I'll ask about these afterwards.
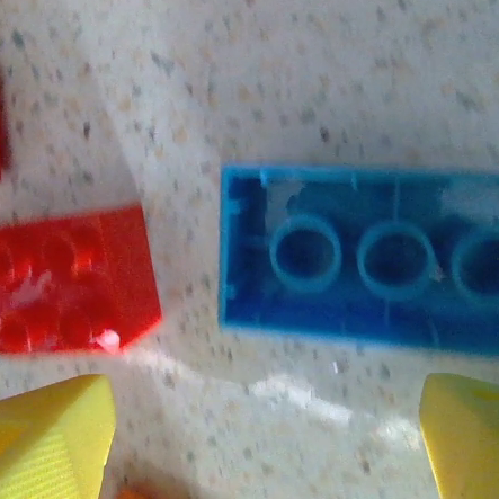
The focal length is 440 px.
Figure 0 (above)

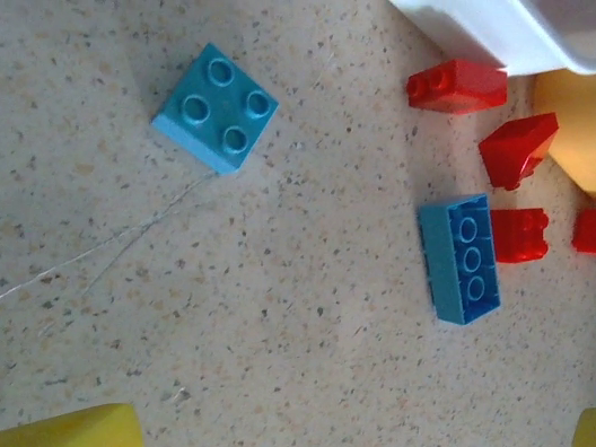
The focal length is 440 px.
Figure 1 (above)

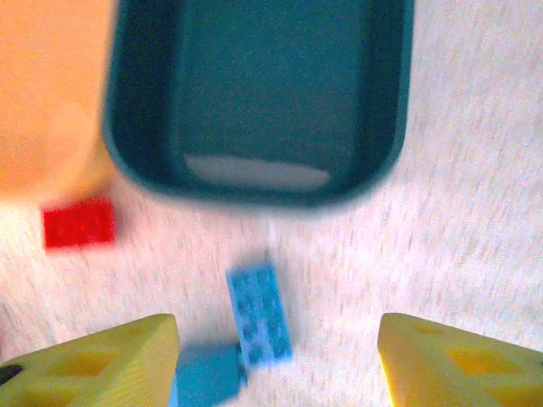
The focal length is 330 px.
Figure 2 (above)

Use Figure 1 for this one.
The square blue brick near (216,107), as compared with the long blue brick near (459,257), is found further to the left in the image.
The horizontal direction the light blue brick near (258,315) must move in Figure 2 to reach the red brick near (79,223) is left.
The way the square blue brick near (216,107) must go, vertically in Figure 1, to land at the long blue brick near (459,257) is down.
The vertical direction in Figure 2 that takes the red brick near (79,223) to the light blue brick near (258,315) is down.
